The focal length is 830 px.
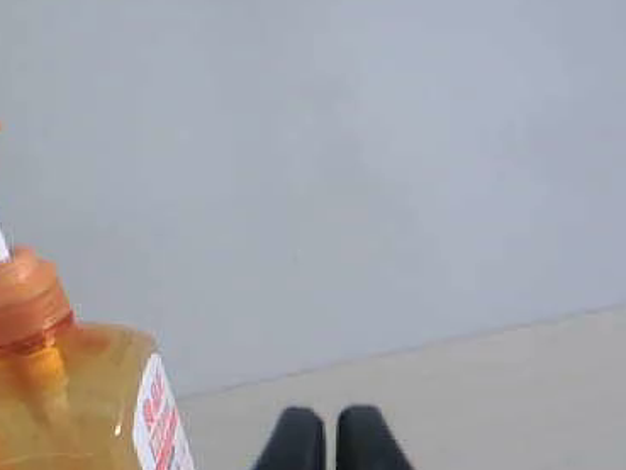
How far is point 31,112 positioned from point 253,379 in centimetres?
27.8

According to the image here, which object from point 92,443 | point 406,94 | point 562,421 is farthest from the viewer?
point 406,94

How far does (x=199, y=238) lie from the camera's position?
26.20 inches

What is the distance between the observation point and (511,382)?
62.6 cm

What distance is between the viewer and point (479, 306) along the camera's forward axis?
69.9 centimetres

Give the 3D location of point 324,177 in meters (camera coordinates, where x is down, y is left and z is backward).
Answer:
(-0.045, -0.009, -0.654)

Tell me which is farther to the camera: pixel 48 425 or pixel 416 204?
pixel 416 204

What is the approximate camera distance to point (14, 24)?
60.4 centimetres

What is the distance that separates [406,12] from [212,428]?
350 mm

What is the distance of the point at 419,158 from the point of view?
2.140 feet

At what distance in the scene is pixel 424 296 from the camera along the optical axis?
0.69m

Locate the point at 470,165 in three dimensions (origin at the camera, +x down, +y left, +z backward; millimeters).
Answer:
(-55, -124, -655)

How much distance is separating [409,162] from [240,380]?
23.5 centimetres

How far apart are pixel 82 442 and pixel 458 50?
1.476 ft

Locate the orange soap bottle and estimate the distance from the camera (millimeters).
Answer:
[44, 464], 265 millimeters

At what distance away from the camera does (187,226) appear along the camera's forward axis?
0.66 m

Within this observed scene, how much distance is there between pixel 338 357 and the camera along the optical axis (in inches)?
27.90

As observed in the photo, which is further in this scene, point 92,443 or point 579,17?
point 579,17
